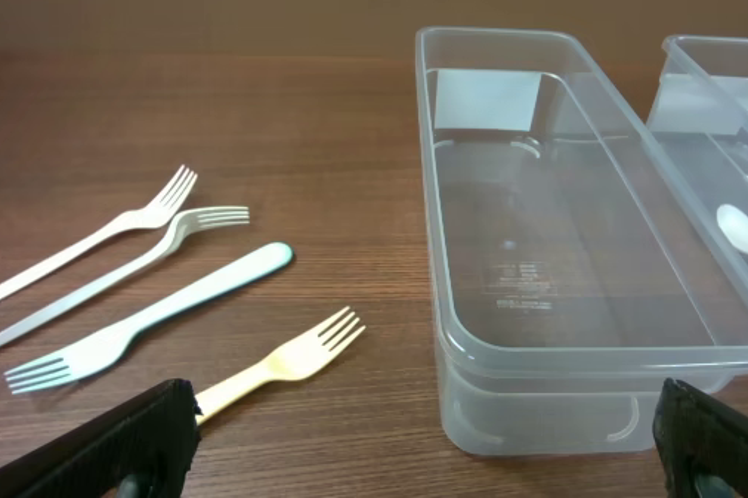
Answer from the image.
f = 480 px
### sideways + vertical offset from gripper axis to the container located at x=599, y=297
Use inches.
Right 4.4 inches, down 4.1 inches

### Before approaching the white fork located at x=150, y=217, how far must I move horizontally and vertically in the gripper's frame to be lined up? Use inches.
Left 7.8 inches, down 2.6 inches

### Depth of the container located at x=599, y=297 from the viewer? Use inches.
12.3 inches

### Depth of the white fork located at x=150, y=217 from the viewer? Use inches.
13.3 inches

